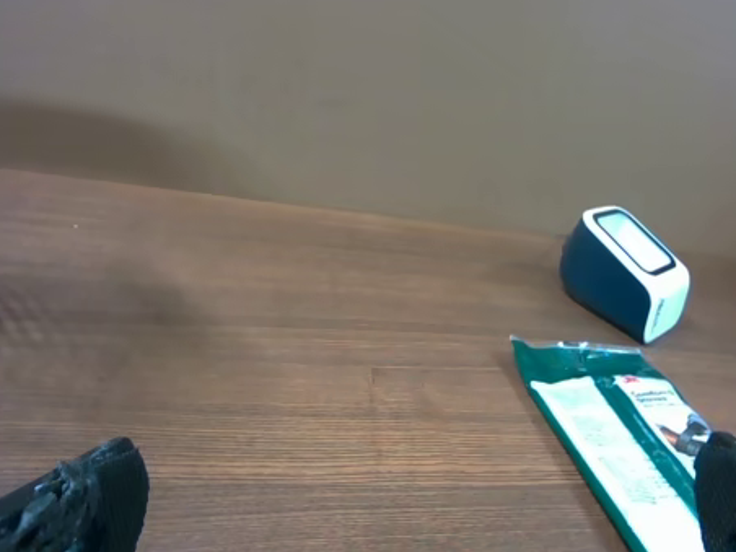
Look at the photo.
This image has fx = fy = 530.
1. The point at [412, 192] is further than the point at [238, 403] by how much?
294 millimeters.
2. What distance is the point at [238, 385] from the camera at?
352 millimeters.
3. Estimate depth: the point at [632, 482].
318 millimeters.
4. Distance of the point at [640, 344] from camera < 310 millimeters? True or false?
False.
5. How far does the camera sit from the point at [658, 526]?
287 millimeters.
